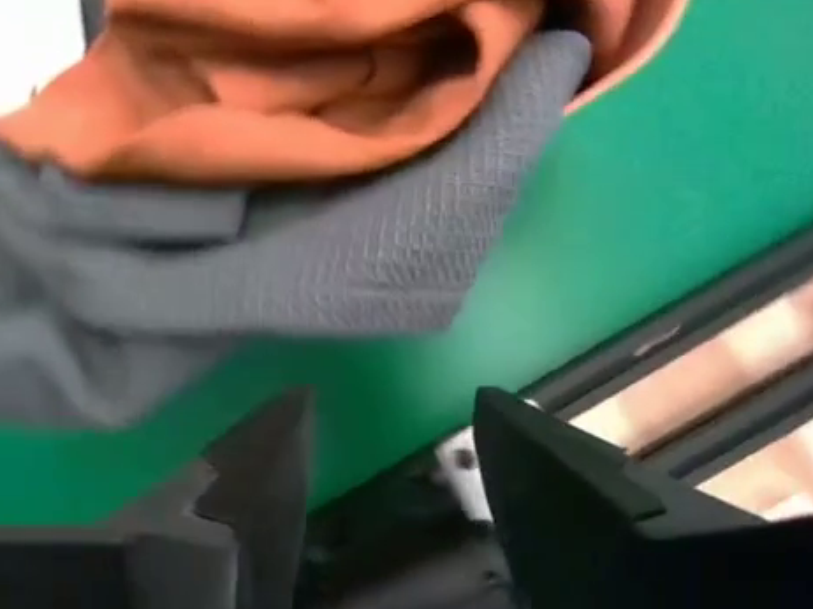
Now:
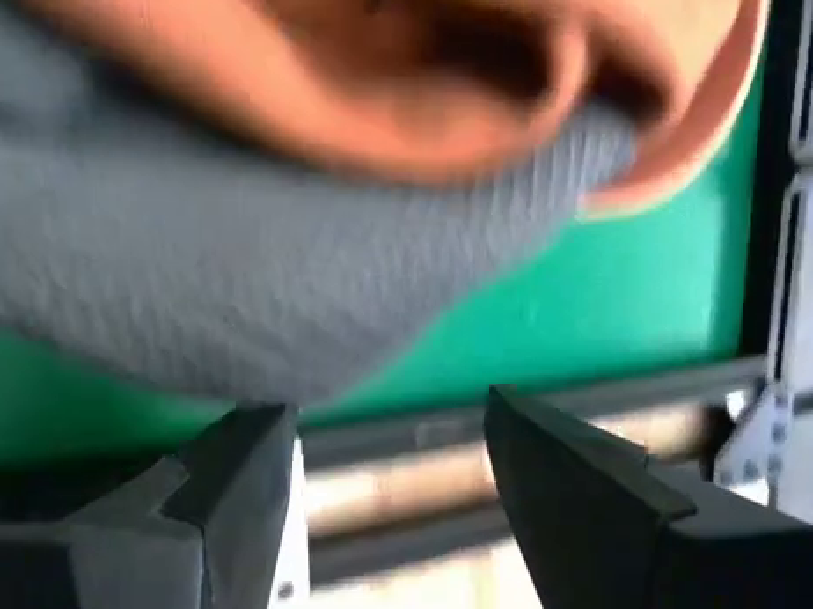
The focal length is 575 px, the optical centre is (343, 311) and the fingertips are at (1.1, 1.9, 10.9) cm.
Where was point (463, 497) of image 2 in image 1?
[732, 389]
